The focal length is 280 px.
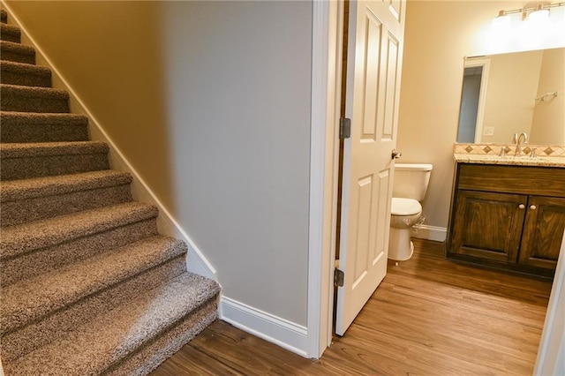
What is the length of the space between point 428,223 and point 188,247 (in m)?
2.22

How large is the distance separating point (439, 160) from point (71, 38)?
300 centimetres

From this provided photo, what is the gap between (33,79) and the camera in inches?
78.6

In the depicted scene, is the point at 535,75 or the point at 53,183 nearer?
the point at 53,183

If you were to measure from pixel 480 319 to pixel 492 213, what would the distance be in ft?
2.64

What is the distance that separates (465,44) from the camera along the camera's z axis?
2.33 m

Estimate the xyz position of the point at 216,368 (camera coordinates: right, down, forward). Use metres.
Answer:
(-0.29, 0.79, 1.24)

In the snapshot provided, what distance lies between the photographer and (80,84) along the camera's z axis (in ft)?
6.30

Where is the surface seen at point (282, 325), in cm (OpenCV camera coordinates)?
(0, 66, 136)

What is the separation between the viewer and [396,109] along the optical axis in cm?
176

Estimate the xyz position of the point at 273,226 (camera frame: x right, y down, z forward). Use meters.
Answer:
(-0.04, 0.18, 1.30)

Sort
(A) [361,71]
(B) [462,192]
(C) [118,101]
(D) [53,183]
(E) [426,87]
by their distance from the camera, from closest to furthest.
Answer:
(A) [361,71], (D) [53,183], (C) [118,101], (B) [462,192], (E) [426,87]

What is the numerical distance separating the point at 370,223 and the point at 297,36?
101 centimetres

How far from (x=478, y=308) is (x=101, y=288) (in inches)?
79.2

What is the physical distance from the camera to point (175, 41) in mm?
1412

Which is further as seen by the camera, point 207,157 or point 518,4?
point 518,4

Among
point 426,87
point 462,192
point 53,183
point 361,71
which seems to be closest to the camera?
point 361,71

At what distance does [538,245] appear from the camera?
1.92 m

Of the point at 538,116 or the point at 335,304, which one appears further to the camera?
the point at 538,116

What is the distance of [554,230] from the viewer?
1.86m

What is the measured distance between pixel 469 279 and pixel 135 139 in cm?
242

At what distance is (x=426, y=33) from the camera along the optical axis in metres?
2.44

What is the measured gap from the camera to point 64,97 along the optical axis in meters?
1.98
